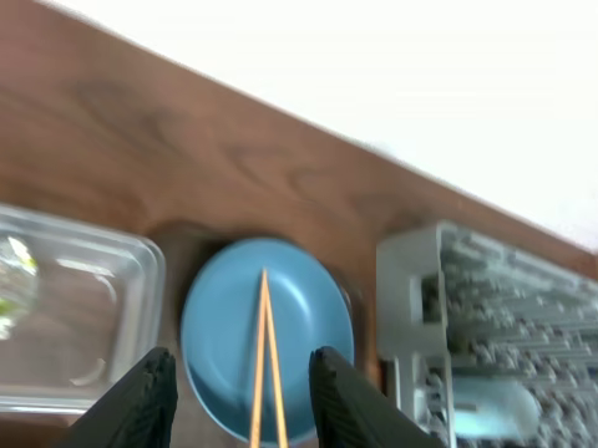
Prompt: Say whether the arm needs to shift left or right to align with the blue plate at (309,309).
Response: Right.

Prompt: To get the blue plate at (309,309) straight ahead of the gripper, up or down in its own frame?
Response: Down.

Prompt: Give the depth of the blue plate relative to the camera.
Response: Roughly 18.8 inches.

